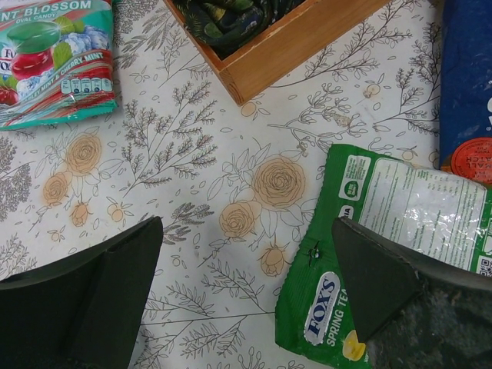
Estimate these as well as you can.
Input: Which direction and how far sideways to align the fingertips with the green packet (inches)? Number only. Count right as positive.
Output: 4.0
Input: Please estimate how far the green packet lies ahead of the gripper tips along its pointing axis. (Unit: inches) Number only.
Output: 0.5
